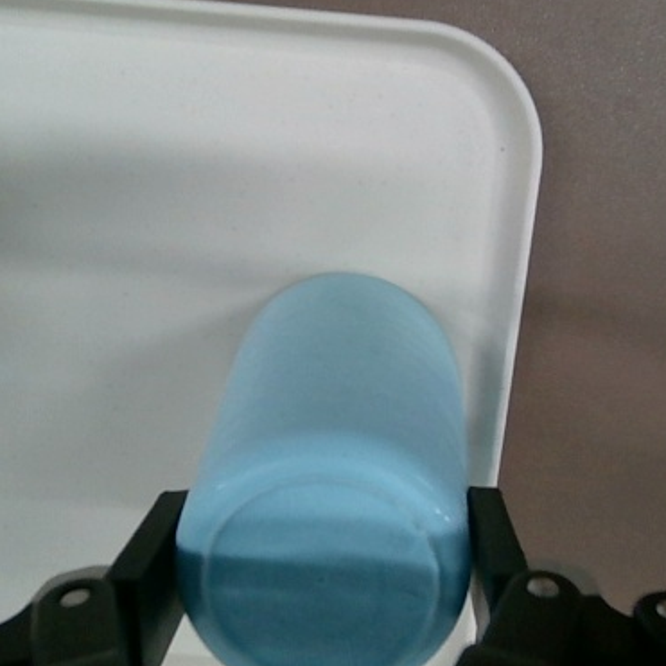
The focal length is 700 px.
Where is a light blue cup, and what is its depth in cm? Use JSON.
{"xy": [324, 528], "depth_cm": 12.6}
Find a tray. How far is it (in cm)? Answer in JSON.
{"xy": [60, 187], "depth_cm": 19.3}
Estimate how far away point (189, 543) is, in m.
0.129
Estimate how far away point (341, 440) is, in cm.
12.9
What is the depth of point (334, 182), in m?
0.193
